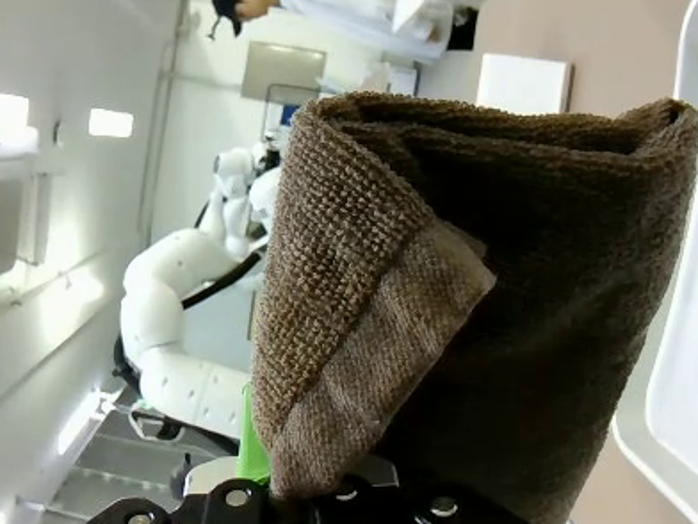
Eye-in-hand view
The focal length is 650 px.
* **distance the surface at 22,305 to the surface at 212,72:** 3.25m
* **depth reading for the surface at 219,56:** 5.78m
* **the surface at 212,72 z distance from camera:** 5.79m
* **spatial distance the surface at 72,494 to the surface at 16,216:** 2.10m
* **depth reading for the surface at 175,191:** 5.86m
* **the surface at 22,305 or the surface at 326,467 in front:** the surface at 326,467
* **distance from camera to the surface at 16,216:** 3.06m
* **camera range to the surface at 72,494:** 4.03m
